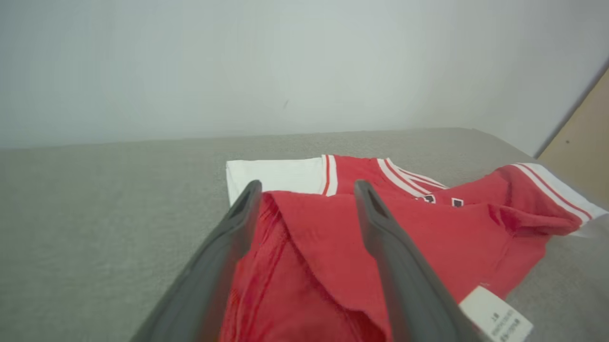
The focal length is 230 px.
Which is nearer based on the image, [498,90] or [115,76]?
[115,76]

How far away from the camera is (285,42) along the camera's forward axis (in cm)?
42.3

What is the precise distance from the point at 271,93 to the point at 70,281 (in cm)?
42.0

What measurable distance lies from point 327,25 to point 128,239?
0.460m

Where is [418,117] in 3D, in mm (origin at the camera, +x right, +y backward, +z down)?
(320, -648, -182)

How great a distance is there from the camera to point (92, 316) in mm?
134

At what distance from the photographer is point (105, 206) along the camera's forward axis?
0.197 meters

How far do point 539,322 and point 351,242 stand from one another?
0.183 metres

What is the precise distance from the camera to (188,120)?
0.446m

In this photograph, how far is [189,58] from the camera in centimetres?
38.7

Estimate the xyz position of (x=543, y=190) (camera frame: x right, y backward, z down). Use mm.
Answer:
(262, -244, 9)

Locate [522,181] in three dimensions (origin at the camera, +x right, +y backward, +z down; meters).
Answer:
(0.251, -0.259, -0.001)

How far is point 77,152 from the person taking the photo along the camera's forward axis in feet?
0.837

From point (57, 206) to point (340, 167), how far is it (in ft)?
0.927

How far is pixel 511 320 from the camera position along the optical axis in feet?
0.418

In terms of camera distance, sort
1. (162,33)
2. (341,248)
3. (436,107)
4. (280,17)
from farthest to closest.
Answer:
(436,107)
(280,17)
(162,33)
(341,248)

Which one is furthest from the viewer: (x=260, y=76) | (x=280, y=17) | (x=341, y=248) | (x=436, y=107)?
(x=436, y=107)

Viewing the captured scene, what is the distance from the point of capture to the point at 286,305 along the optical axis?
0.144m

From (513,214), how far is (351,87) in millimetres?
403

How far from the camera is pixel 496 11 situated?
1.709 feet

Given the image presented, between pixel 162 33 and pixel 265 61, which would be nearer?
pixel 162 33

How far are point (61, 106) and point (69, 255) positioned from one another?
35.5 cm

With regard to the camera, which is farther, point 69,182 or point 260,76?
point 260,76
